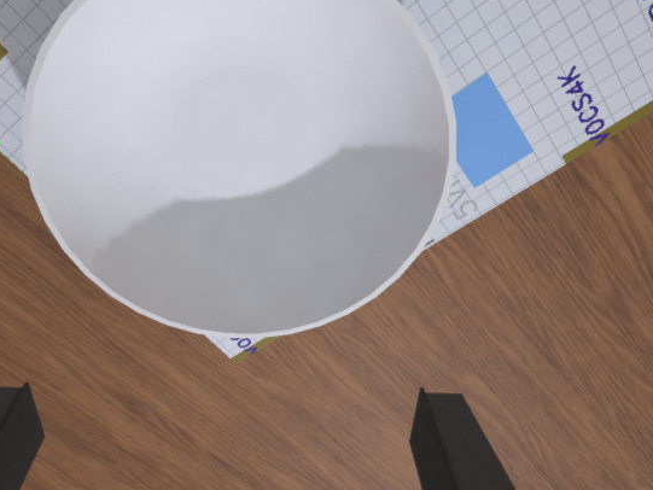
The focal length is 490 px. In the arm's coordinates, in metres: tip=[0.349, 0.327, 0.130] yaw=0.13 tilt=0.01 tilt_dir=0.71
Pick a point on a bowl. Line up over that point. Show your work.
Bowl: at (239, 135)
Where the gripper would land: (250, 150)
Offset right in the image: about -0.005 m
Offset up in the image: about 0.008 m
Image right, in the arm's axes = (cos(yaw), sin(yaw)) = (cos(0.13), sin(0.13)) = (0.992, 0.130)
Image up, in the arm's axes = (-sin(yaw), cos(yaw)) = (-0.130, 0.992)
Move = offset right * image right + offset up * image up = -0.005 * (0.992, 0.130) + 0.008 * (-0.130, 0.992) = (-0.006, 0.007) m
Target = tip + move = (0.349, 0.327) + (-0.006, 0.007) = (0.343, 0.334) m
Distance to move = sqrt((-0.006)^2 + 0.007^2) = 0.009 m
Lined up already (within 0.02 m)? 0.009 < 0.02, so yes
